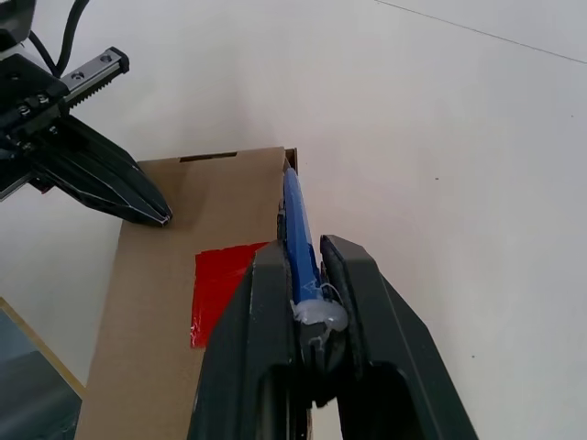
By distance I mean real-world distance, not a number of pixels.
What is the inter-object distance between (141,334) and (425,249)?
0.16 metres

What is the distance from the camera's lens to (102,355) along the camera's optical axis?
5.59 inches

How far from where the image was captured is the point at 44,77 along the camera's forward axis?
162 millimetres

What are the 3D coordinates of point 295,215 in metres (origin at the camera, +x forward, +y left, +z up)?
(0.101, -0.002, 0.001)

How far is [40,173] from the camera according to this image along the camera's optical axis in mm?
172

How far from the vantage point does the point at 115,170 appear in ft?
0.56

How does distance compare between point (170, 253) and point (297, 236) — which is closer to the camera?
point (297, 236)

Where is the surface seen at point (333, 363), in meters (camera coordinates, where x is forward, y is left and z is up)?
(0.062, -0.008, -0.025)

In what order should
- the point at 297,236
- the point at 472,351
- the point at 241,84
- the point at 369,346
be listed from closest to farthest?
the point at 369,346 < the point at 297,236 < the point at 472,351 < the point at 241,84

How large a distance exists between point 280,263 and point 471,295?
163 mm

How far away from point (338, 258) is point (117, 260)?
0.13 meters

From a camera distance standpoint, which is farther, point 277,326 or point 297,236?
point 297,236

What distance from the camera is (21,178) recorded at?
176mm

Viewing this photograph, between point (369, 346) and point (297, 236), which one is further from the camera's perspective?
point (297, 236)

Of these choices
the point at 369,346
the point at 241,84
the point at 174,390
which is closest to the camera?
the point at 369,346

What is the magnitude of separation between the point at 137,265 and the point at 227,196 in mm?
52

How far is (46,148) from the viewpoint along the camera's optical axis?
0.17 meters

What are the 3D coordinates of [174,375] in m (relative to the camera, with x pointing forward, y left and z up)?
(0.132, 0.042, -0.057)

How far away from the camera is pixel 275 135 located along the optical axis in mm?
265

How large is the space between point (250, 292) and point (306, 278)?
0.041 ft

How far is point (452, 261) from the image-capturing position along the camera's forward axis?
8.21 inches

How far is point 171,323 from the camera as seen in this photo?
14.4cm
